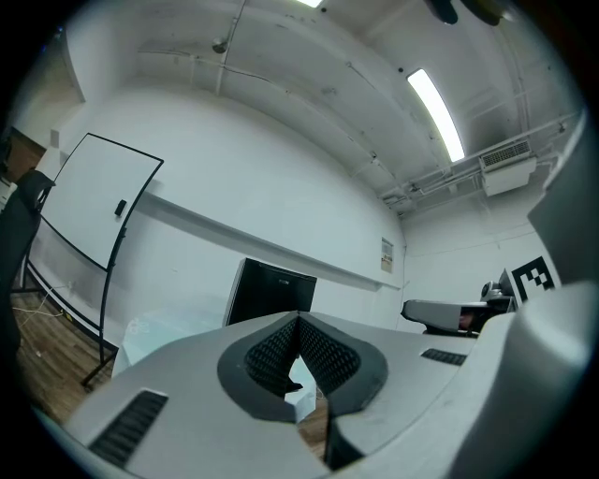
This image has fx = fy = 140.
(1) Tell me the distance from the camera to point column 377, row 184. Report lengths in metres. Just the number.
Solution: 2.21
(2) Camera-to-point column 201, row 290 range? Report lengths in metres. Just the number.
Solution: 1.00
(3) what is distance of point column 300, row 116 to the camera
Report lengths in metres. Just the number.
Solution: 1.50
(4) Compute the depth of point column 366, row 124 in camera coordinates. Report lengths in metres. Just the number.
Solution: 1.51
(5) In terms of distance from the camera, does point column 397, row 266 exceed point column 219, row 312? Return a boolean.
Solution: True
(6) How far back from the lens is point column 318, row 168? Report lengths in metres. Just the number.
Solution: 1.73
